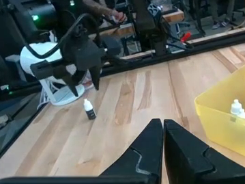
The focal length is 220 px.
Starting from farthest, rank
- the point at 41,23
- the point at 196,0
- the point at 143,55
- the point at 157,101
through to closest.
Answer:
the point at 196,0 → the point at 143,55 → the point at 157,101 → the point at 41,23

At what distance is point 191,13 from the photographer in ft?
12.726

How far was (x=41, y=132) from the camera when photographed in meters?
0.528

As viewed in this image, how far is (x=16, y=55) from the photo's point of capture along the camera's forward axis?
2.267 m

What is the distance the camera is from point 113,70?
2.499 ft

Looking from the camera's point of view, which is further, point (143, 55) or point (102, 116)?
point (143, 55)

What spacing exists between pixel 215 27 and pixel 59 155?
13.586 ft

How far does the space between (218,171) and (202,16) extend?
4370mm

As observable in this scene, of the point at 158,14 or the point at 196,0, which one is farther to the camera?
the point at 196,0

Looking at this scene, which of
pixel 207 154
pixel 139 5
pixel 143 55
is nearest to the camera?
pixel 207 154

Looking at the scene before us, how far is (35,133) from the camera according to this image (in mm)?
533

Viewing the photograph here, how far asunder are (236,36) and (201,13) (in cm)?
357.4

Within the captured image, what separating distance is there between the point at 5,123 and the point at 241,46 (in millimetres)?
2781

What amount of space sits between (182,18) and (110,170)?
1.695 metres

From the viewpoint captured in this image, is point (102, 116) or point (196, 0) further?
point (196, 0)

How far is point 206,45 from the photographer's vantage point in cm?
71.0

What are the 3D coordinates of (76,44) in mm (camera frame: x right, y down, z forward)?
(-85, -89, 424)

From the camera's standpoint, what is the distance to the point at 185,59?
27.34 inches

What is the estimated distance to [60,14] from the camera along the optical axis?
410 mm

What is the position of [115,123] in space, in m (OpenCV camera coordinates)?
(-0.013, 0.065, 0.466)

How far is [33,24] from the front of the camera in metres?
0.367

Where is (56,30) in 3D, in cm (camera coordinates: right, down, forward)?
(-12.3, -11.4, 43.2)

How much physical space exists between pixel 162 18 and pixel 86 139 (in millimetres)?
440
